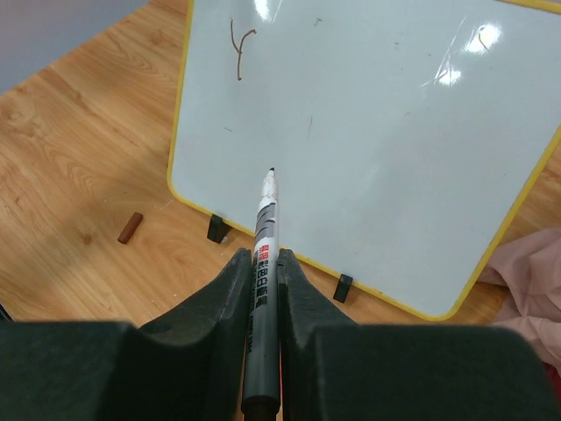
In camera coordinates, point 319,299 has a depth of 0.094 metres.
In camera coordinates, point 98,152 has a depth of 0.540 metres.
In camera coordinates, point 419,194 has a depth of 0.335 metres.
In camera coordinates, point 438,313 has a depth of 0.364 metres.
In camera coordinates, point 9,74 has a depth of 0.649 metres.
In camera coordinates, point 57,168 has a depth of 0.530 metres.
